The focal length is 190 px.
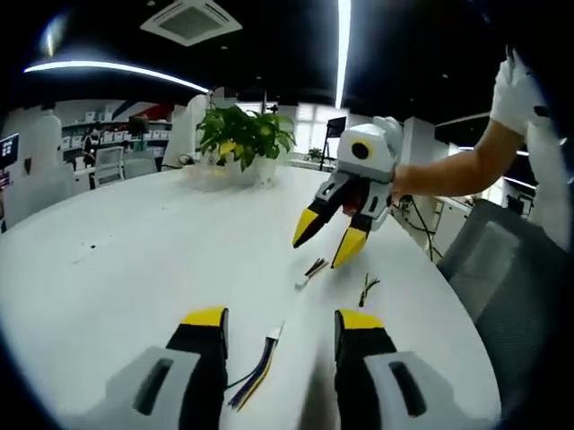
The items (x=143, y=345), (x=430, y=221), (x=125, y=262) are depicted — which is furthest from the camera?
(x=430, y=221)

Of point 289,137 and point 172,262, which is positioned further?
point 289,137

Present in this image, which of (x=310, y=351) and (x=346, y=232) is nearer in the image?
(x=310, y=351)

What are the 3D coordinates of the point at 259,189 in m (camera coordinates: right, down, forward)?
(-0.090, -0.122, 0.678)

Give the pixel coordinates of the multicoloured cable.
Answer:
(256, 376)

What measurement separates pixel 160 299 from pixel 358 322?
0.597 ft

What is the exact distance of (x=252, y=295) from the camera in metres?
0.189

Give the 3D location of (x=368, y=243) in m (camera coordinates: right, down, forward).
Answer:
(0.166, 0.040, 0.349)

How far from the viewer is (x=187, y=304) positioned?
159mm

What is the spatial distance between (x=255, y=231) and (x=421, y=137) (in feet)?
18.499

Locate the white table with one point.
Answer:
(117, 269)

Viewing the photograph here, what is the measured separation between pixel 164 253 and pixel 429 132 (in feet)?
19.625

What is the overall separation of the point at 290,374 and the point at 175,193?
591mm

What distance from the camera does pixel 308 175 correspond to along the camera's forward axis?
4.225 feet

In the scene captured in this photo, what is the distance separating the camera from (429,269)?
26.5 cm

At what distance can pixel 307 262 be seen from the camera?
0.262m

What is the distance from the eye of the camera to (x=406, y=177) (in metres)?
0.257

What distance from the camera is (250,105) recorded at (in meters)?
5.079

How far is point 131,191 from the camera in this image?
0.517m
